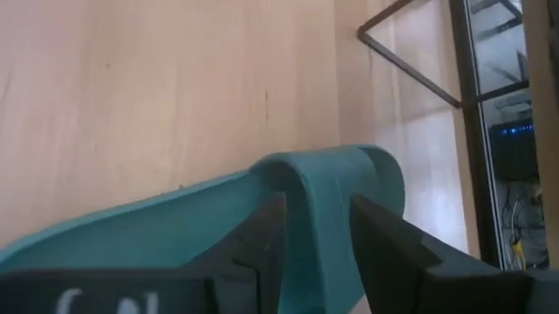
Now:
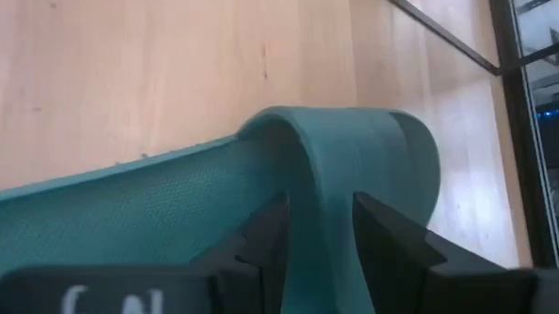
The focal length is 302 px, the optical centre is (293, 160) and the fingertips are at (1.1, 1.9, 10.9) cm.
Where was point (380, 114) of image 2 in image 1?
[355, 150]
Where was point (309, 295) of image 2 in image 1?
[304, 294]
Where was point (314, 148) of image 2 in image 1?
[308, 181]
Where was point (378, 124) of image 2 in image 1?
[354, 158]
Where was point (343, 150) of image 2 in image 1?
[328, 181]
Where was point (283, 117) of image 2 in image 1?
[283, 159]
